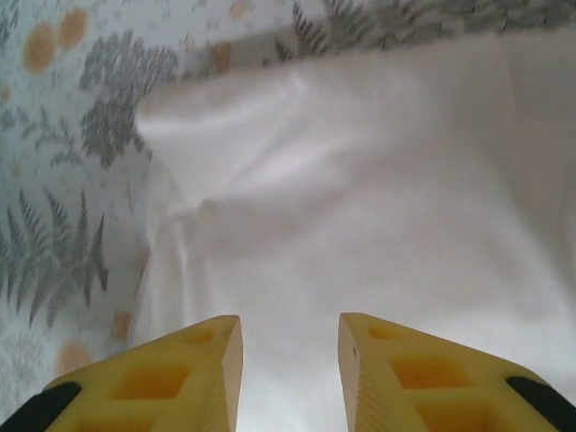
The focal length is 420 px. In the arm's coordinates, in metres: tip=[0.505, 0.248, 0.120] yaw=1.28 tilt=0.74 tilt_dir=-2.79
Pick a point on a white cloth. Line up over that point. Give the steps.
White cloth: at (434, 189)
Spot straight below the gripper: (390, 286)
Error right in the picture ≈ 0.019 m
Error up in the picture ≈ 0.037 m
Picture right, in the arm's axes = (cos(yaw), sin(yaw)) = (cos(1.28), sin(1.28)) = (0.287, 0.958)
Picture up, in the arm's axes = (-sin(yaw), cos(yaw)) = (-0.958, 0.287)
Move = error right × picture right + error up × picture up = 0.019 × (0.287, 0.958) + 0.037 × (-0.958, 0.287) = (-0.030, 0.029) m
Goal = tip + move = (0.505, 0.248) + (-0.030, 0.029) = (0.475, 0.277) m
Length of the move = √((-0.030)² + 0.029²) = 0.042 m
Lined up before moving (within 0.02 m)? 0.042 ≥ 0.02, so no
